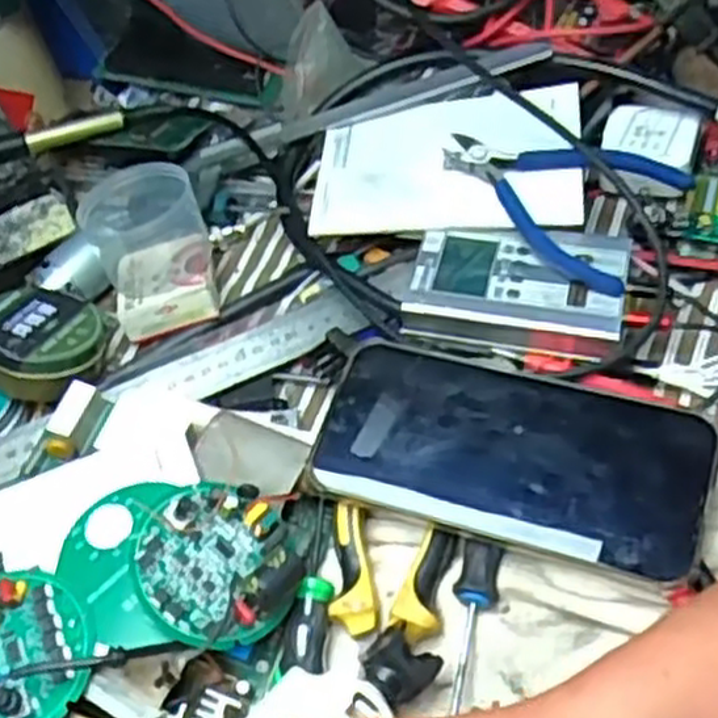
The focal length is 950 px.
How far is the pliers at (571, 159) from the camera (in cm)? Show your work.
Edge pixels: (444, 149), (692, 181)
Actual span across the line of sight ≈ 12.9 cm
Span in the image = sqrt((692 - 444)^2 + (181 - 149)^2) = 250 px
Depth = focal length * actual span / span in the image = 950 * 12.9 / 250 = 49.0 cm
